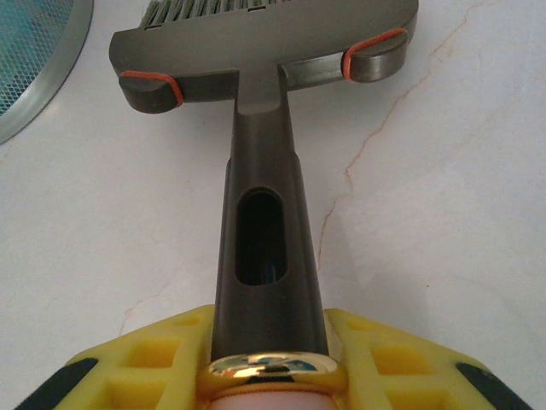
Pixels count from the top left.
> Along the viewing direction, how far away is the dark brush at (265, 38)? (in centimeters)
Its depth is about 14.3 cm.
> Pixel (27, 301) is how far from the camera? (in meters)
It's roughly 0.208 m from the lens.
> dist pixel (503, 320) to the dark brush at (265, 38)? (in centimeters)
The distance is about 14.9 cm.
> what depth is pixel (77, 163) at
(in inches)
The depth is 8.9 in.
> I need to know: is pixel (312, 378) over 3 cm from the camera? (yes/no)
yes
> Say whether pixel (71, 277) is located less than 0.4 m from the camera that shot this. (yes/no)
yes
